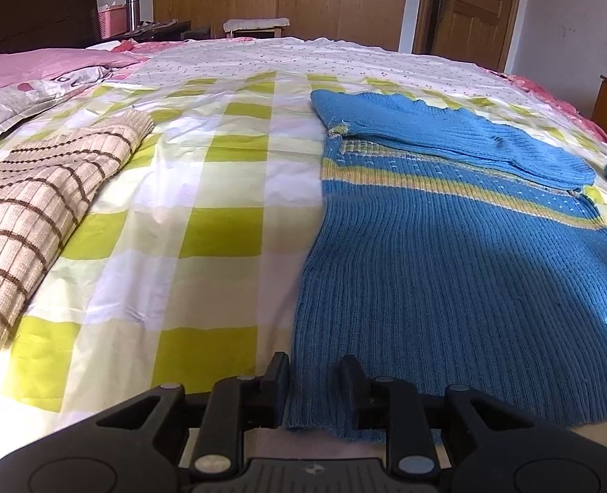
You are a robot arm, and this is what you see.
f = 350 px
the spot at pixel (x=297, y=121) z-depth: 38.6 cm
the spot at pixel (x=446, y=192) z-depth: 28.0 cm
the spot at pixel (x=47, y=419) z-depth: 12.4 cm
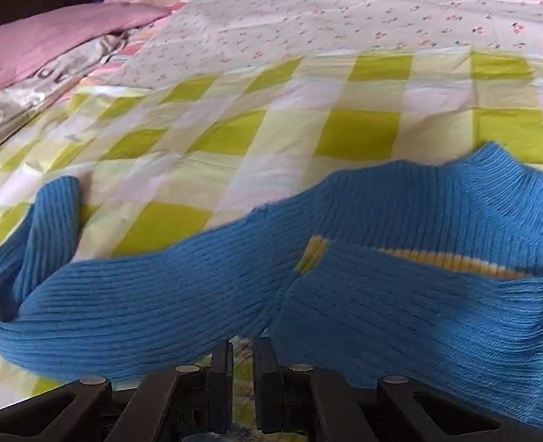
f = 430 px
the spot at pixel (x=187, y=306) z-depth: 23.1 cm
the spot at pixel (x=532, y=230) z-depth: 19.9 cm
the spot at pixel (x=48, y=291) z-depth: 24.0 cm
